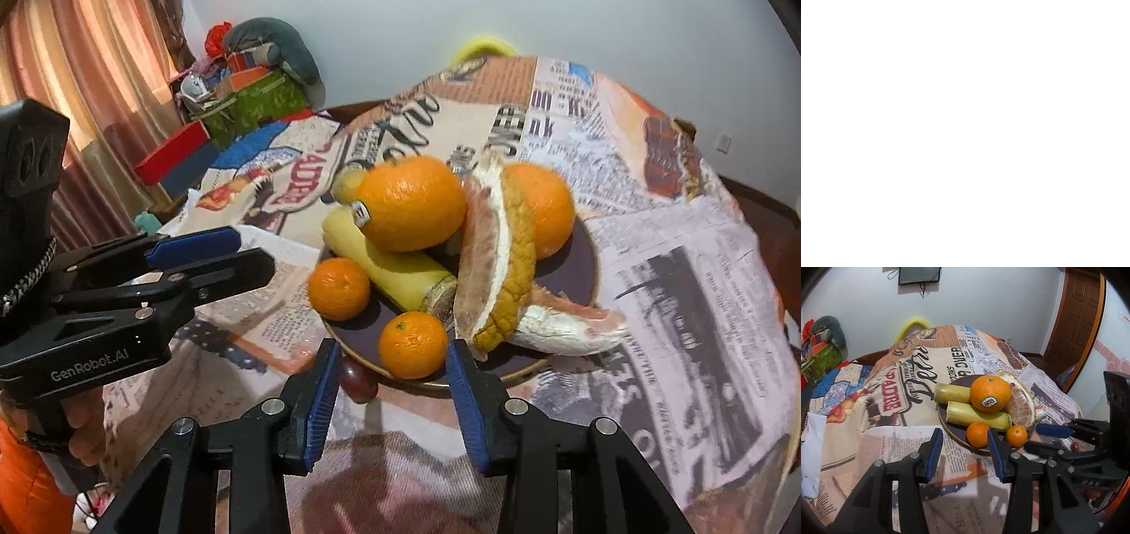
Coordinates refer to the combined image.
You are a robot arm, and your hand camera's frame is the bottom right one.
closest to lens, the spot at (944,387) or the newspaper-print cloth at (904,394)	the spot at (944,387)
more distant: the dark round plate at (963,382) or the spot at (1016,317)	the spot at (1016,317)
closest between the pomelo wedge at (1021,402) and the spot at (984,310)	the pomelo wedge at (1021,402)
the spot at (910,320) depth beyond the spot at (962,495)	35.7 inches
less depth (the spot at (993,432) vs the spot at (1029,413))	the spot at (993,432)
distance from the newspaper-print cloth at (904,394) to the pomelo wedge at (1021,402)	9.3 inches
